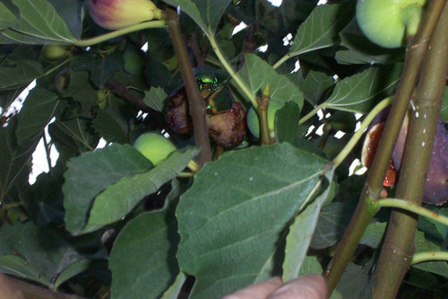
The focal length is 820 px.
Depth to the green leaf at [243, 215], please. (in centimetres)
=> roughly 54.9 centimetres
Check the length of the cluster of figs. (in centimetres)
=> roughly 7.2 centimetres
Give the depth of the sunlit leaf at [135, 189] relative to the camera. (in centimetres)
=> roughly 54.5 centimetres
